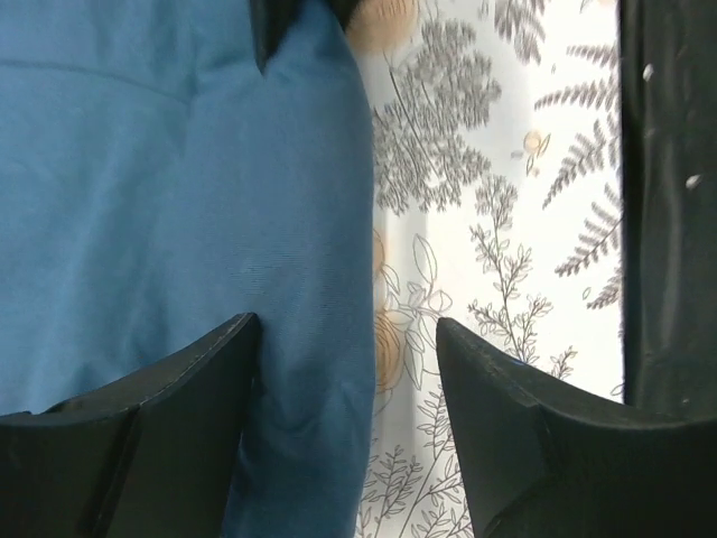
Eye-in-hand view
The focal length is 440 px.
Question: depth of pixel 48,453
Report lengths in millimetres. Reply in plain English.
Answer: The camera is 49 mm from pixel 48,453.

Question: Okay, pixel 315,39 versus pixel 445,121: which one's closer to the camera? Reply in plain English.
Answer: Pretty sure it's pixel 315,39.

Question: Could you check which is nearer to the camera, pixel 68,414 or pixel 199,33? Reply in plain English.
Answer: Closer: pixel 68,414

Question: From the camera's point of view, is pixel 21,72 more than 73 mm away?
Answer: Yes.

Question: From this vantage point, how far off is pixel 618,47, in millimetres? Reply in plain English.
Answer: 189 mm.

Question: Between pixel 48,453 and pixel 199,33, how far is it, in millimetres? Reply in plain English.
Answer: Close to 167 mm.

